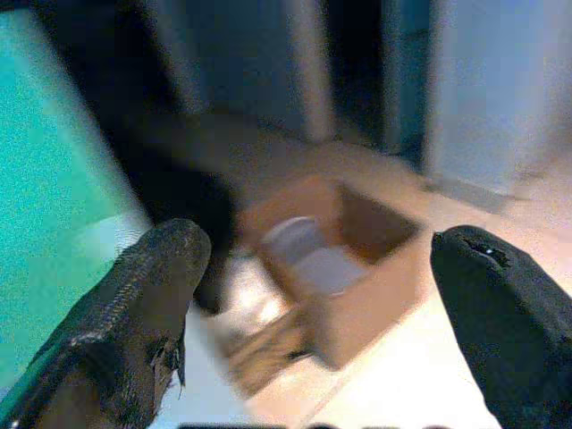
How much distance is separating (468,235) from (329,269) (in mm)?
806

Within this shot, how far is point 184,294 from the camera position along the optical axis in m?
0.086

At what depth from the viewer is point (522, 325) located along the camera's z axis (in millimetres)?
66

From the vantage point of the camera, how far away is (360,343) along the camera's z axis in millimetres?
851

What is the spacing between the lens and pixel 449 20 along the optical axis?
3.019 feet

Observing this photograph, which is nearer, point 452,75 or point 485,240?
point 485,240

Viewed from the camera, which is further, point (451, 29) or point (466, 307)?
point (451, 29)

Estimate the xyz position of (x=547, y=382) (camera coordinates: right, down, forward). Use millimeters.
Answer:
(44, 29, 62)

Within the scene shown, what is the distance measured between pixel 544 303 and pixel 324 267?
32.79 inches

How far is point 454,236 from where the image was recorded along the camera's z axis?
9.1 centimetres

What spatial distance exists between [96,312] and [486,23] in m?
1.070

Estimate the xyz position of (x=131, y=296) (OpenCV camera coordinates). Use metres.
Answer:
(-0.028, 0.015, 0.065)

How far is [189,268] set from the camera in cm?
8.9

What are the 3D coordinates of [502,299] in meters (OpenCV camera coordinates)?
(0.042, 0.017, 0.071)

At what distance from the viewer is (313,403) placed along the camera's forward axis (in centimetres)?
81.2

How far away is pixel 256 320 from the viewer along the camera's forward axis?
0.754m

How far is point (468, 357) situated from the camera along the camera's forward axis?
0.085 m

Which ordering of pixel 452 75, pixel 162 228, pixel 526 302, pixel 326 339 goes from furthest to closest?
1. pixel 452 75
2. pixel 326 339
3. pixel 162 228
4. pixel 526 302

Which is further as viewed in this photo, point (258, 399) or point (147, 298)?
point (258, 399)

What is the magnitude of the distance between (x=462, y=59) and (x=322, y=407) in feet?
3.038

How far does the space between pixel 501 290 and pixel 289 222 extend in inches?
33.56

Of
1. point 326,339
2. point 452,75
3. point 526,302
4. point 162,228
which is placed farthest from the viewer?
point 452,75

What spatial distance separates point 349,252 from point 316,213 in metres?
0.160
